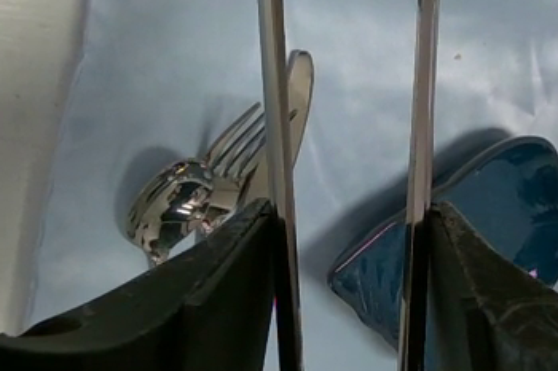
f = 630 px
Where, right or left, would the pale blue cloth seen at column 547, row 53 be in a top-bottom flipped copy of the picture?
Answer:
Right
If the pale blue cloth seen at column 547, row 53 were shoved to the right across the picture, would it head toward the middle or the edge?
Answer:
The edge
